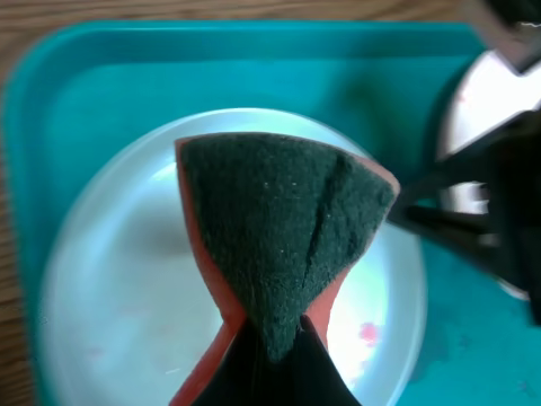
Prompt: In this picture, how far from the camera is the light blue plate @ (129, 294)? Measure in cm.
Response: 18.0 centimeters.

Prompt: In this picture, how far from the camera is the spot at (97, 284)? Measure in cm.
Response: 17.6 centimeters.

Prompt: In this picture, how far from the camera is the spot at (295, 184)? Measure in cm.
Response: 8.6 centimeters.

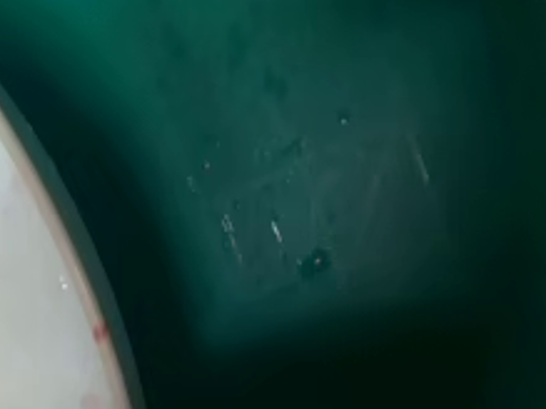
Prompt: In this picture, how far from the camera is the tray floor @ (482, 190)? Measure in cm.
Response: 9.4 centimeters.

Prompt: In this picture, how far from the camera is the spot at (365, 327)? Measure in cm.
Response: 9.9 centimeters.

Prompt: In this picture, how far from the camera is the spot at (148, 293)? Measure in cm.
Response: 10.4 centimeters.

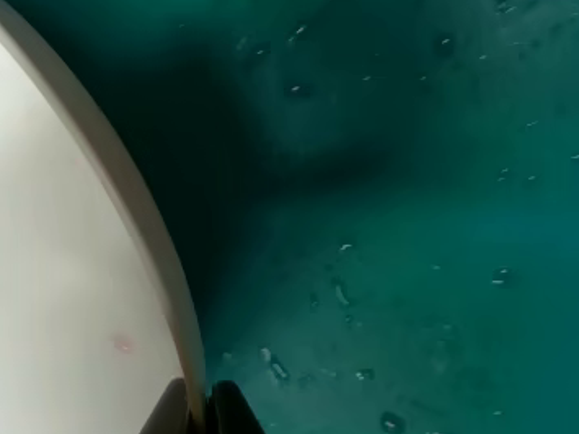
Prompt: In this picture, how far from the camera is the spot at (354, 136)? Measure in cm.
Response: 12.3 centimeters.

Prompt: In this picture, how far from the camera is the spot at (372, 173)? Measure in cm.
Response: 12.5 centimeters.

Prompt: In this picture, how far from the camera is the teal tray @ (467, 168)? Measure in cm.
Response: 12.2 centimeters.

